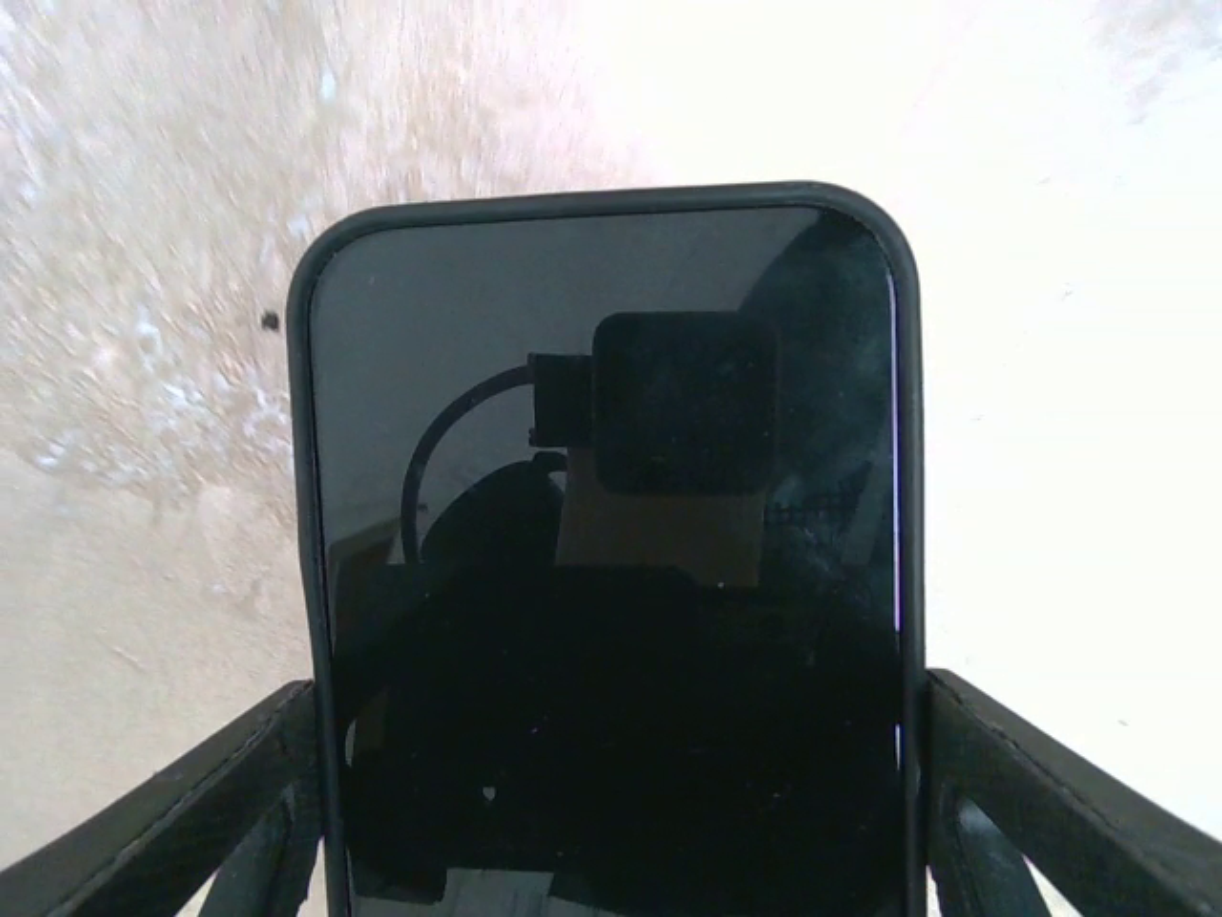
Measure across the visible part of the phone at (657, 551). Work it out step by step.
Real size ≈ 7.4 cm
Opposite edges: (302, 557), (920, 548)
Apparent size = √((920 − 302)² + (557 − 548)²) = 618 px
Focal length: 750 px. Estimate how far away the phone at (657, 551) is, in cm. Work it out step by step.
Depth = focal length × real size / apparent size = 750 × 7.4 / 618 = 9.0 cm
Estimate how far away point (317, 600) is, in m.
0.092
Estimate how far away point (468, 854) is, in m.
0.093
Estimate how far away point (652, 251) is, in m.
0.086
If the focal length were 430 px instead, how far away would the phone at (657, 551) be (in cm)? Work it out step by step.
Depth = focal length × real size / apparent size = 430 × 7.4 / 618 = 5.1 cm
